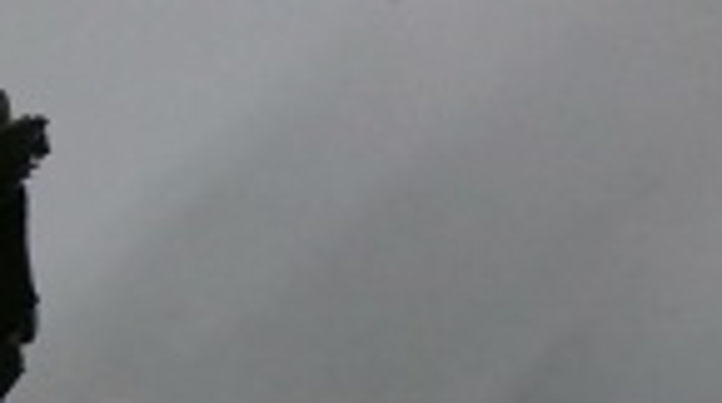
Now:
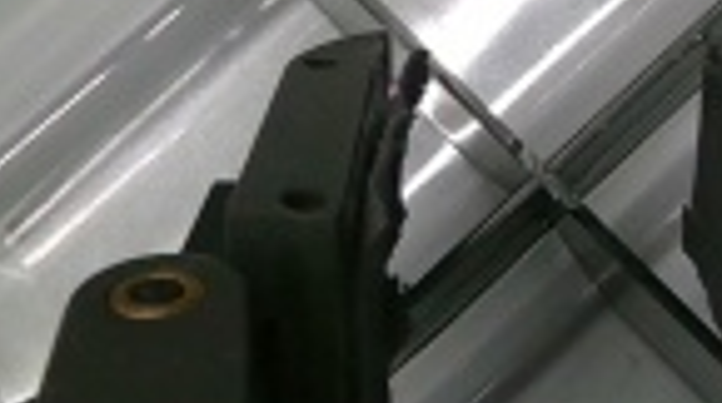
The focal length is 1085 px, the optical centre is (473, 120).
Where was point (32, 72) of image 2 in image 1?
out of view
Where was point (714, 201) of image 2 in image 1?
on the gripper
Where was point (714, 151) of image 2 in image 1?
on the gripper
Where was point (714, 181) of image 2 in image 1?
on the gripper
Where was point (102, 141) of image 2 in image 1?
out of view
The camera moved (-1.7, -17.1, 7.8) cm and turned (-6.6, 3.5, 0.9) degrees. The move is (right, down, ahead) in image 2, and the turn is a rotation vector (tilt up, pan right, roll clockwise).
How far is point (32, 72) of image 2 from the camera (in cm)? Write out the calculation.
Same point in image 1: out of view, so can't triangulate
Depth ≈ 13.4 cm
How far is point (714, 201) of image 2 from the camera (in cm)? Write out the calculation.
Same point in image 1: it moves with the camera, so can't triangulate
Depth ≈ 8.2 cm
